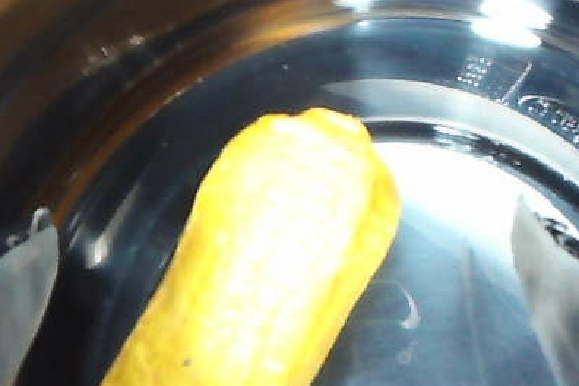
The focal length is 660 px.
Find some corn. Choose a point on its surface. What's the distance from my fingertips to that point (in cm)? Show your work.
Where the fingertips would meet: at (289, 228), depth: about 13.4 cm
Corn: at (258, 294), depth: about 12.6 cm
Forward = object depth - fingertip depth = 12.6 - 13.4 = -0.8 cm
Right of the fingertips: about -0.6 cm
Down from the fingertips: about 1.1 cm
Straight-line distance = sqrt(forward^2 + right^2 + down^2) = sqrt((-0.8)^2 + (-0.6)^2 + 1.1^2) = 1.5 cm
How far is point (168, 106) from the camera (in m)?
0.168
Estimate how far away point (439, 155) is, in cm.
19.4
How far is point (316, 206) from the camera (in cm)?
12.8
